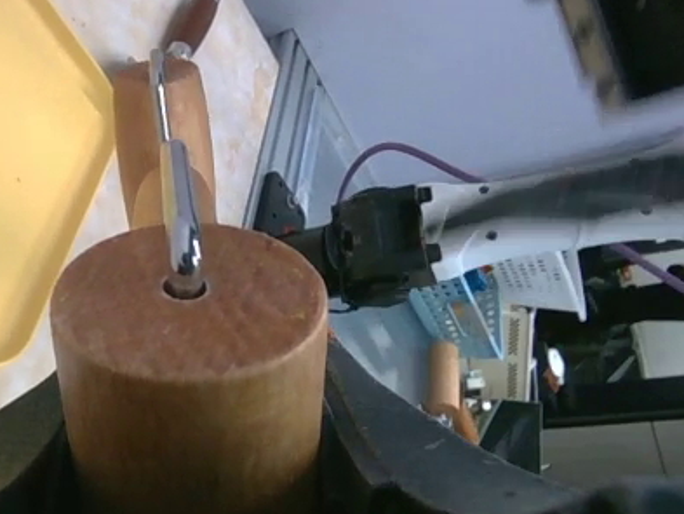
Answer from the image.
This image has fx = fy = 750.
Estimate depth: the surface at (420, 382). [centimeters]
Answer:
I'd estimate 100.0 centimeters.
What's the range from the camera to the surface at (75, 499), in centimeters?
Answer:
Around 8.7 centimeters.
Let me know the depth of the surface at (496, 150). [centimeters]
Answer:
I'd estimate 96.0 centimeters.
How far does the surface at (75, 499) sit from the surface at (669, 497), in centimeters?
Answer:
The distance is about 7.0 centimeters.
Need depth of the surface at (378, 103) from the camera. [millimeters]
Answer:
Close to 909 millimeters.
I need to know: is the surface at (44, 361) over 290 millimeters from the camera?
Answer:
yes
